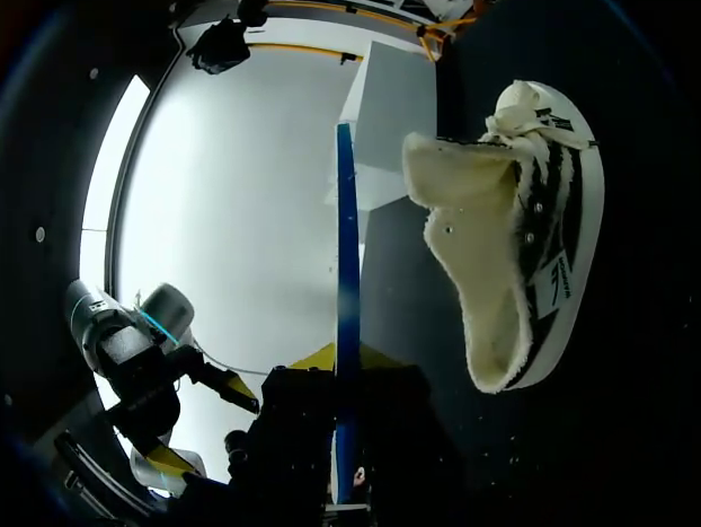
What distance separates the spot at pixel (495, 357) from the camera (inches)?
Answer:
5.9
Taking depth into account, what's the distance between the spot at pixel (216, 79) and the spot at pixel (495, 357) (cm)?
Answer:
222.1
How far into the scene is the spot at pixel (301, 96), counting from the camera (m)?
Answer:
1.388
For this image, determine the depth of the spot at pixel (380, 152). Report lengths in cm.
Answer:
33.2
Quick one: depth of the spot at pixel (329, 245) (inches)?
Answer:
60.6
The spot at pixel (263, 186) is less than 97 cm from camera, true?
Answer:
No.
